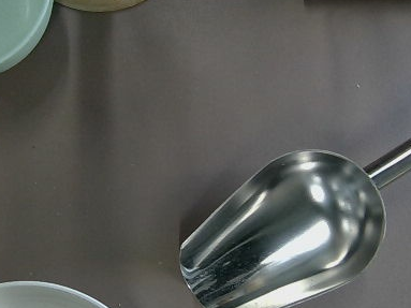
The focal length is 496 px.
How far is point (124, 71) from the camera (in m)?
0.387
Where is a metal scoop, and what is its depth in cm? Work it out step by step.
Pixel: (286, 235)
Edge pixels: (305, 150), (380, 242)
Size in pixels = √((380 - 305)² + (242 - 150)²) = 119 px
Physical size ≈ 8.0 cm
Distance from the camera = focal length · physical size / size in pixels = 496 · 8.0 / 119 = 33.3 cm
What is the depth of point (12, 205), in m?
0.383
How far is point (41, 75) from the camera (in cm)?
38.8
